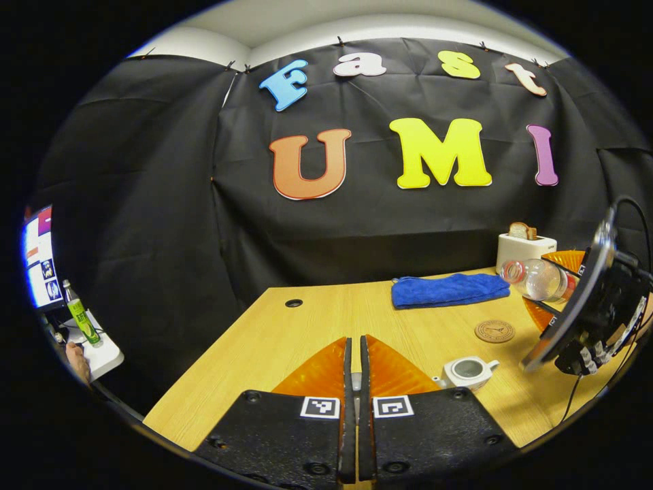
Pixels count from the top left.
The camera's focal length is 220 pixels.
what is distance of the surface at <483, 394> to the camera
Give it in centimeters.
17.5
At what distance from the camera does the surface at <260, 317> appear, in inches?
21.1
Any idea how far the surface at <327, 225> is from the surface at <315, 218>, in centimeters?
5.1
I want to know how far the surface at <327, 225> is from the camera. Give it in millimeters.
712
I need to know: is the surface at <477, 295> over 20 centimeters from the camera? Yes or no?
Yes.
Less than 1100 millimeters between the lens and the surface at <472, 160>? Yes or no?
Yes.
